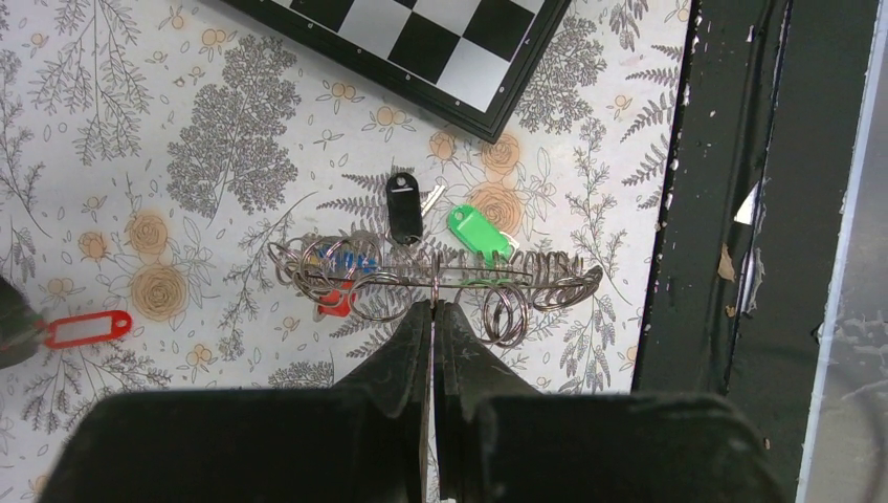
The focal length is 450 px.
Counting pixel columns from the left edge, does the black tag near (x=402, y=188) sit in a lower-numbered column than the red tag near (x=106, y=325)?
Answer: no
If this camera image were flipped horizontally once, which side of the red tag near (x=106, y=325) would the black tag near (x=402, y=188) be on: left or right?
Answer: left
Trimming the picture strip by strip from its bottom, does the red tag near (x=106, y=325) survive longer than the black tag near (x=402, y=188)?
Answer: no
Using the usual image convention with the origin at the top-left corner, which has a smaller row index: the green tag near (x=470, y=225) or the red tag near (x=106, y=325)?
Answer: the green tag
